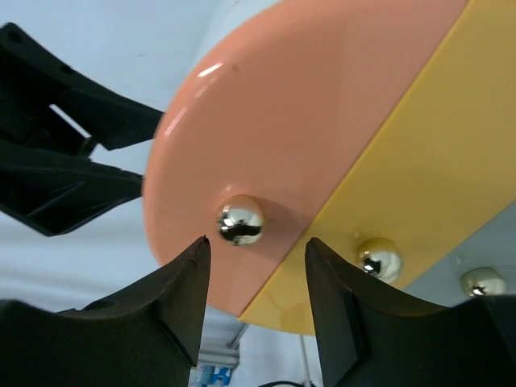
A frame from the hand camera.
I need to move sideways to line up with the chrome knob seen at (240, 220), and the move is 0.3 inches to the left.
